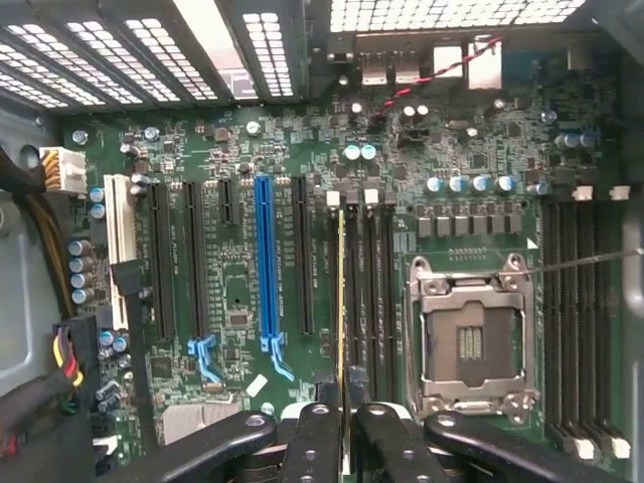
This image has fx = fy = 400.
(1) Is distance camera to the motherboard at (243, 151) smaller than 14 in? Return a boolean.
Solution: True
(2) Find the real distance, not the image one, between the motherboard at (243, 151) and point (456, 23). Round it. Answer in a sentence.
Solution: The motherboard at (243, 151) and point (456, 23) sit about 5 in from each other.
(3) Which of the two, point (535, 166) or point (456, 23), is further from the camera? Answer in a sentence.
Solution: Looking at point (535, 166) and point (456, 23), the one further back is point (535, 166).
(4) Find the distance between point (254, 284) and the camera. Round it. Answer in a sentence.
Solution: Relative to the camera, point (254, 284) sits at a depth of 9 in.
(5) If I'm looking through this camera, how far away is point (429, 252)? Round it. Answer in a sentence.
Solution: Relative to the camera, point (429, 252) sits at a depth of 9 in.
